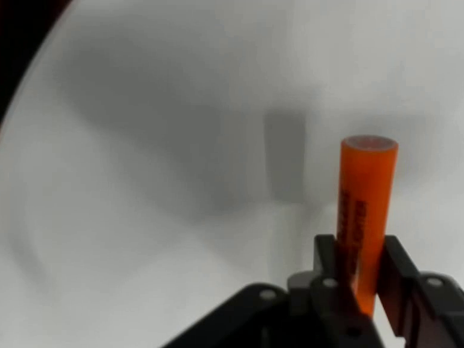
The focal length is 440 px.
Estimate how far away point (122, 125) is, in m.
0.20
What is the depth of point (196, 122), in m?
0.20
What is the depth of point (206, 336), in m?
0.10
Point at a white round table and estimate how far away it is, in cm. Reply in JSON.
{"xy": [128, 311], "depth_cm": 24.5}
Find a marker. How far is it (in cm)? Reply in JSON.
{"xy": [368, 186], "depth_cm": 14.5}
